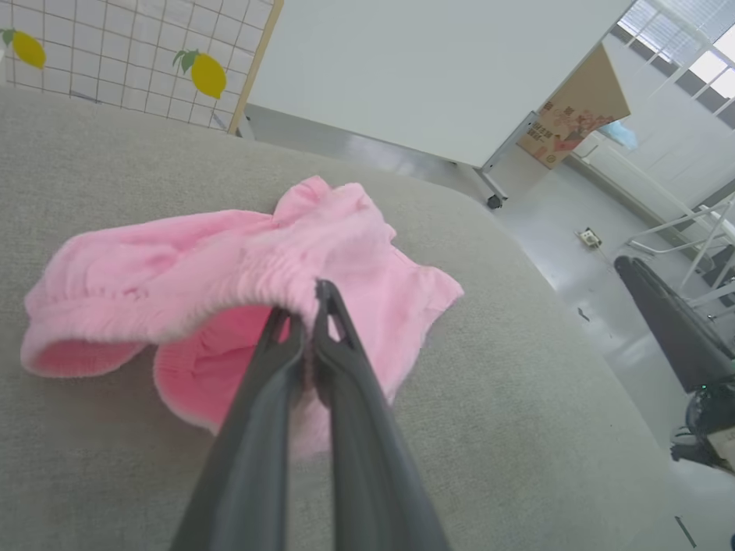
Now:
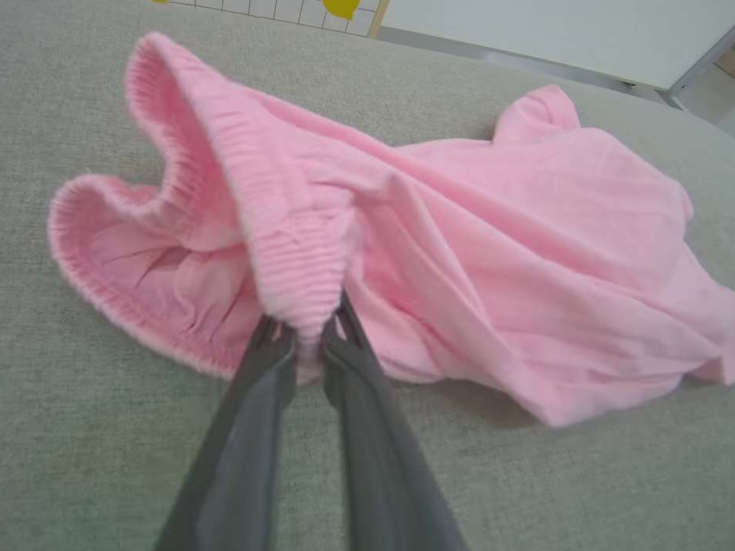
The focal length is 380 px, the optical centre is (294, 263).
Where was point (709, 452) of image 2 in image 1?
[394, 412]
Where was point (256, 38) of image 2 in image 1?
[106, 130]
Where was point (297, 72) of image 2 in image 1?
[135, 158]
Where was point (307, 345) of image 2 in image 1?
moved
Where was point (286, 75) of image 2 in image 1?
[125, 161]
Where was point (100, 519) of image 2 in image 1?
out of view
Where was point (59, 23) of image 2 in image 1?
out of view
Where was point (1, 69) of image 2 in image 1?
out of view
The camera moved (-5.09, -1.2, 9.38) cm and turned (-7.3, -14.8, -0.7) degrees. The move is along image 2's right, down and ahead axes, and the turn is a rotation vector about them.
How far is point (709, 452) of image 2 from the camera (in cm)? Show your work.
In image 1: (394, 412)
Lens distortion: too large to triangulate
Depth ≈ 16.2 cm
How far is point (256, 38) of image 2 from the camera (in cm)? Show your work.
In image 1: (106, 130)
Lens distortion: small
Without the rotation = (106, 130) rotated by (7.3, 14.8, 0.7) degrees = (212, 86)
Parallax in y = 86 − 38 = 48 px
Pixels from centre = 86 − 263 = -177 px
Depth = (focal length × move down − pixels from centre × move ahead) ÷ parallax = (380 × (-1.2) − (-177) × 9.38) ÷ 48 = (-456 − (-1660.26)) ÷ 48 = 1204.26 ÷ 48 = 25.1 cm
